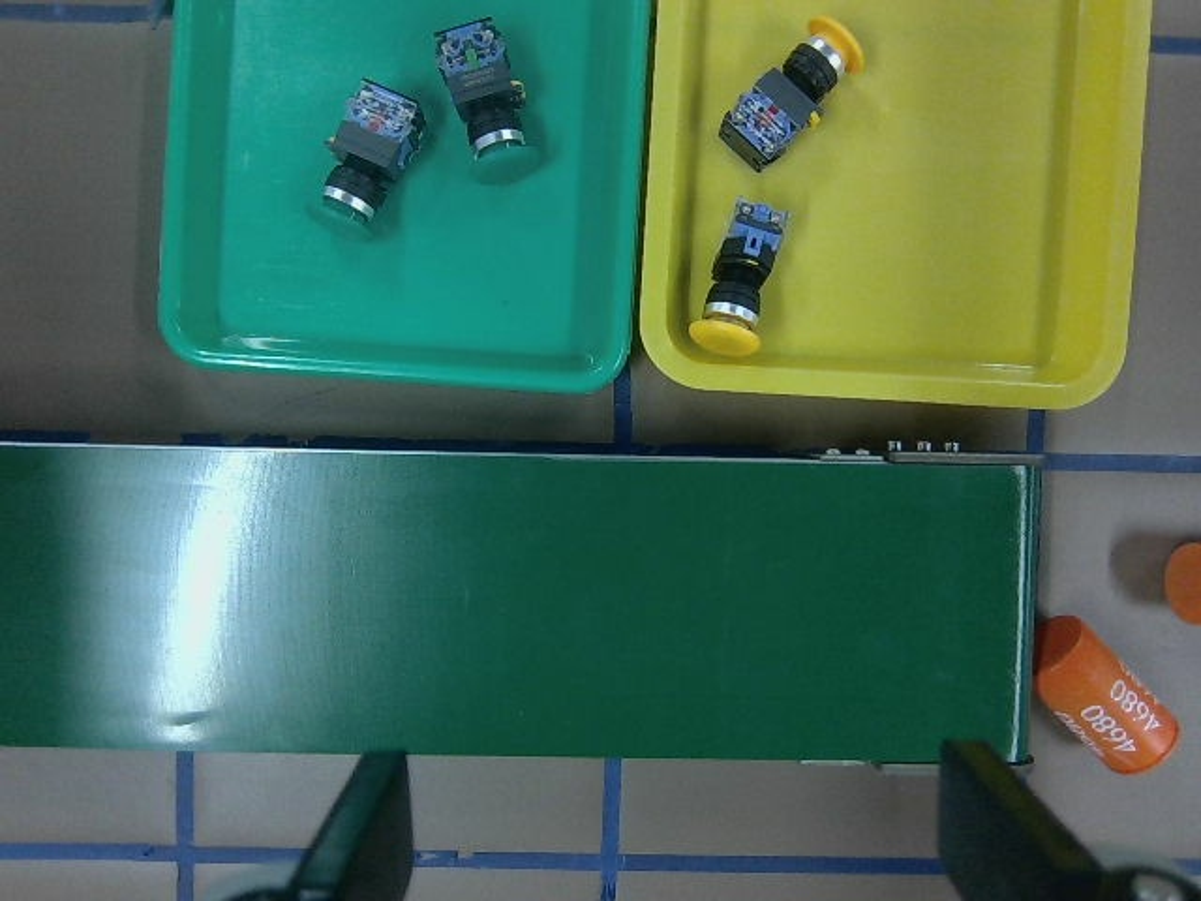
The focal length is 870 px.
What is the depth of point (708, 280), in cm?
49.0
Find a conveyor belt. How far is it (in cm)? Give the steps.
Pixel: (205, 562)
Endpoints: (513, 755), (519, 455)
Size in pixels = sqrt((519 - 513)^2 + (755 - 455)^2) = 300 px
Real size: about 15.0 cm
Distance from the camera = focal length * real size / size in pixels = 870 * 15.0 / 300 = 43.5 cm
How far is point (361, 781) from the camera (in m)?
0.13
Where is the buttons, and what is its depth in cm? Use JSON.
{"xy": [744, 280], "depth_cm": 45.5}
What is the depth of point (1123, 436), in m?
0.50
